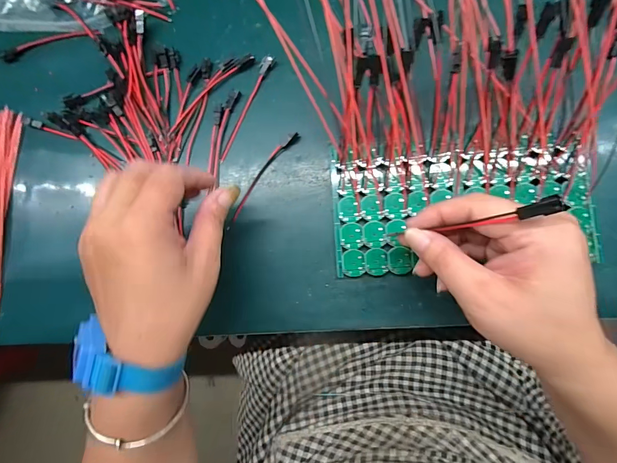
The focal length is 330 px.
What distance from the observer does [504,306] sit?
178mm

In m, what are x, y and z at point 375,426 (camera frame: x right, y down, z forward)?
(0.063, 0.185, 0.316)

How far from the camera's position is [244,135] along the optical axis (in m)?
0.299

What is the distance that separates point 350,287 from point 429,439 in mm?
158

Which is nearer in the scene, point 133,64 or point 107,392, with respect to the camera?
point 107,392

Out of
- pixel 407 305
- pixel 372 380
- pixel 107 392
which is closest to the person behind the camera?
pixel 107 392

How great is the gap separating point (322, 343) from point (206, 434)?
2.695 ft

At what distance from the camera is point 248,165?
29.7cm

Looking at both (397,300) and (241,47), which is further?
(241,47)

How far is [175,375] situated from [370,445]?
19.5cm

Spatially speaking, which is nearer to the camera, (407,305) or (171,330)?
(171,330)

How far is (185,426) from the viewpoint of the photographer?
0.885ft

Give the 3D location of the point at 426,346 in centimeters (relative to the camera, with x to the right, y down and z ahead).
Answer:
(12.4, 12.1, 35.0)

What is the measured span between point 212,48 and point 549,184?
0.311 m

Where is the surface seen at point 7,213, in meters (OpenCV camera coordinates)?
(-0.277, -0.016, 0.308)

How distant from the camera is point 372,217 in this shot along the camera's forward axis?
27.4 centimetres

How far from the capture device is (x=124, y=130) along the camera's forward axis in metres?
0.304

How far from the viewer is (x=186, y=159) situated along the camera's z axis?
30.0 cm

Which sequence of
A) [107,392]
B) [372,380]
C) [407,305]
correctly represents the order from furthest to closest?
[372,380] > [407,305] > [107,392]

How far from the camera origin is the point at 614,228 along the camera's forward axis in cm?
26.0

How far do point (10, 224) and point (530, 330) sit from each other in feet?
1.360

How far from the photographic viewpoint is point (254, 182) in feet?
0.963

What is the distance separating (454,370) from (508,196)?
0.186 meters
